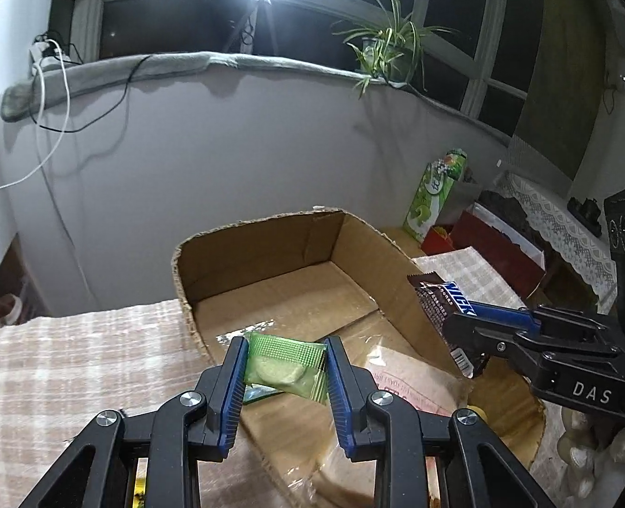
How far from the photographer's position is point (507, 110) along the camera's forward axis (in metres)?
1.500

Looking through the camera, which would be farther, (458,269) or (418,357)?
(458,269)

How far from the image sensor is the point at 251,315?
0.215 metres

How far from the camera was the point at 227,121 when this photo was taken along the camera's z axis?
1.605 feet

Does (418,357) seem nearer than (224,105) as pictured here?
Yes

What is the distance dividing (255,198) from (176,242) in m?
0.207

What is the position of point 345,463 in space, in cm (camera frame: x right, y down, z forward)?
(1.8, 10.0, 11.0)

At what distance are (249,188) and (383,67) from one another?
0.381 meters

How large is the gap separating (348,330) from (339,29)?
654mm

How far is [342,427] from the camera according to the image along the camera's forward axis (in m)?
0.074

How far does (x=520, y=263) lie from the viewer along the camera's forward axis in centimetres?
62.4

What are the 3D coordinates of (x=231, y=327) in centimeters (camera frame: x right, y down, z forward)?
(-6.0, 5.5, 20.1)

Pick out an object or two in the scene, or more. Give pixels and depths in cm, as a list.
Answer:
- small green snack packet [287,369]: 10.9 cm
- open cardboard box [273,241]: 23.4 cm

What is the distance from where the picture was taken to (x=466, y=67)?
140.8 centimetres

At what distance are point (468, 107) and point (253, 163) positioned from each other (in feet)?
6.145

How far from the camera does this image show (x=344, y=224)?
0.266 m

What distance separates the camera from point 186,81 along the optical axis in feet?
1.331

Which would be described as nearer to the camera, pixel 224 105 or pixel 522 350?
pixel 522 350
